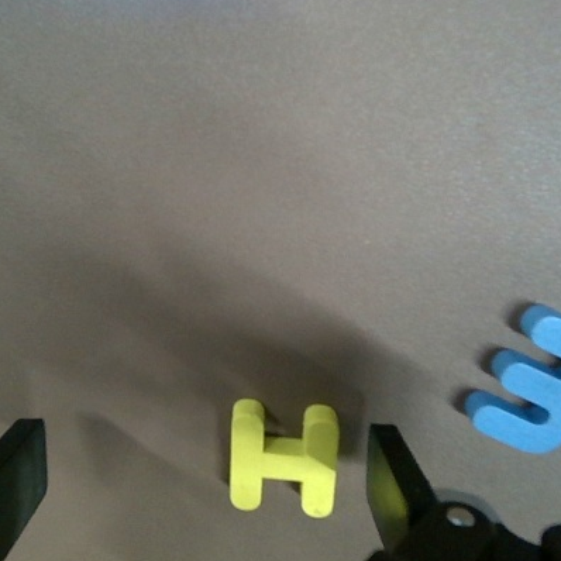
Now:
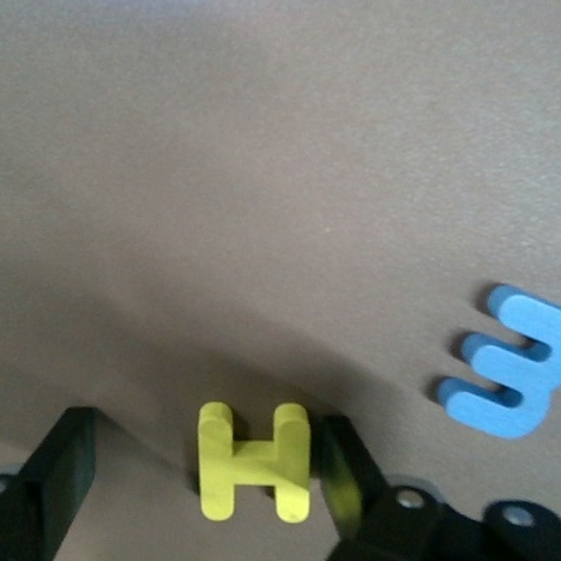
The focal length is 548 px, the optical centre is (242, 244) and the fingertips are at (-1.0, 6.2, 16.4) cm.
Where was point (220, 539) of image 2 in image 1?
[246, 527]
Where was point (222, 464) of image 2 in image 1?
[252, 459]
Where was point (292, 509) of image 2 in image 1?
[317, 504]
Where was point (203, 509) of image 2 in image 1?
[232, 499]
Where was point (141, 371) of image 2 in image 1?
[170, 353]
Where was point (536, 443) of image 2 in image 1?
[559, 459]
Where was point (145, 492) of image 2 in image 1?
[174, 477]
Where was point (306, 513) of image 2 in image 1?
[330, 509]
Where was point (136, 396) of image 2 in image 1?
[163, 378]
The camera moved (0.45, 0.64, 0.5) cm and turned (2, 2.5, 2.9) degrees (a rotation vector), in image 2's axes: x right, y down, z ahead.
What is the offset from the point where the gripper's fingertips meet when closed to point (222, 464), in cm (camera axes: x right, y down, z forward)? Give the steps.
Same point in image 1: (252, 459)
Lens distortion: small
With the camera's turn undone = (252, 459) rotated by (-2, -2.5, -2.9) degrees = (240, 481)
Shift in x = 240 - 222 = 18 px
Pixels from centre = 240 - 242 = -2 px
Depth = (focal length * move right - pixels from centre * move ahead) / shift = (548 * 0.45 - (-2) * 0.5) / 18 = (246.6 - (-1)) / 18 = 247.6 / 18 = 13.8 cm
Right of the camera = (x - centre x) * depth / focal length = (222 - 242) * 13.8 / 548 = -0.5 cm
Down from the camera = (y - centre y) * depth / focal length = (464 - 244) * 13.8 / 548 = 5.5 cm
From the fingertips = (right, down, depth) - fingertips = (-0.5, 5.5, 13.8) - (-1.0, 6.2, 16.4) = (0.5, -0.7, -2.6) cm
If I closed now, would that point be between the fingertips? maybe
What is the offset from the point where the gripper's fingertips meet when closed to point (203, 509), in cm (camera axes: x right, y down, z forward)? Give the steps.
Same point in image 1: (232, 499)
Lens distortion: small
With the camera's turn undone = (232, 499) rotated by (-2, -2.5, -2.9) degrees = (221, 524)
Shift in x = 221 - 203 = 18 px
Pixels from centre = 221 - 242 = -21 px
Depth = (focal length * move right - pixels from centre * move ahead) / shift = (548 * 0.45 - (-21) * 0.5) / 18 = (246.6 - (-10.5)) / 18 = 257.1 / 18 = 14.3 cm
Right of the camera = (x - centre x) * depth / focal length = (203 - 242) * 14.3 / 548 = -1.0 cm
Down from the camera = (y - centre y) * depth / focal length = (509 - 244) * 14.3 / 548 = 6.9 cm
From the fingertips = (right, down, depth) - fingertips = (-1.0, 6.9, 14.3) - (-1.0, 6.2, 16.4) = (0.0, 0.7, -2.1) cm
If I closed now, would that point be between the fingertips? yes
